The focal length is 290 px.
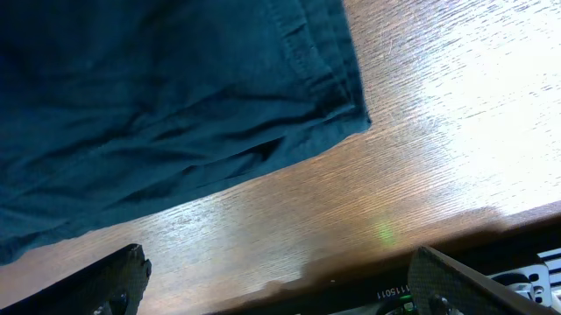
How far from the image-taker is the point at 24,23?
15.2cm

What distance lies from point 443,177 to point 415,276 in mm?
128

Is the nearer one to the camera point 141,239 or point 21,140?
point 21,140

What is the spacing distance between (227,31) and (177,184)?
0.367 ft

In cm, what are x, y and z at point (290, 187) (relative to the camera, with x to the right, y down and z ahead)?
(0.9, 2.3, 20.9)

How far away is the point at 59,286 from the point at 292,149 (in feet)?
0.454

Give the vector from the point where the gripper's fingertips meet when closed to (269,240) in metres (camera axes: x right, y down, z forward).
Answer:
(-0.007, 0.037, 0.148)

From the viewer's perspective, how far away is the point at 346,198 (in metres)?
0.212

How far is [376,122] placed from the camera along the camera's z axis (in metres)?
0.176

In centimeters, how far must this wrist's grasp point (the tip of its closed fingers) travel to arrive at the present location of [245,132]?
9.7

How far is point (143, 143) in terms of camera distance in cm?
18.7

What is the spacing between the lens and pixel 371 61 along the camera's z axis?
155mm

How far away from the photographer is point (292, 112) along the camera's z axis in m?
0.170

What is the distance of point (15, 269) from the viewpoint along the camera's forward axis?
11.31 inches

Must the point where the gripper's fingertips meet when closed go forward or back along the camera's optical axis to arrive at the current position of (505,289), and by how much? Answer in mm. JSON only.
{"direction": "back", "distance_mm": 31}

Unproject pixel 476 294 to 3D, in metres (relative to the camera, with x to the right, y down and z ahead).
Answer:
(0.046, 0.032, 0.065)

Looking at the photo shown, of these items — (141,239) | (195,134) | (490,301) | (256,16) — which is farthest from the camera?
(141,239)

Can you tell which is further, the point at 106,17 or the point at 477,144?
the point at 477,144

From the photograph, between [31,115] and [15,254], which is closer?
[31,115]

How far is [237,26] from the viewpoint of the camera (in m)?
0.147

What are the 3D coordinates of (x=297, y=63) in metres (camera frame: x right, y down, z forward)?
(0.011, -0.052, 0.157)

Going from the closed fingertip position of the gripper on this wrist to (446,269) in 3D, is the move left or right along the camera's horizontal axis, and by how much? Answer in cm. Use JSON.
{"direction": "right", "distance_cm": 4.6}

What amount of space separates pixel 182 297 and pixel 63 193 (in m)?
0.167

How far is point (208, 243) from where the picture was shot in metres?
0.250

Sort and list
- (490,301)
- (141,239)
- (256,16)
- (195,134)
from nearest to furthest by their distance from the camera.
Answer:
(490,301), (256,16), (195,134), (141,239)

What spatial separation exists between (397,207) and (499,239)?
0.095 m

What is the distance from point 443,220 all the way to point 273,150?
14.7 cm
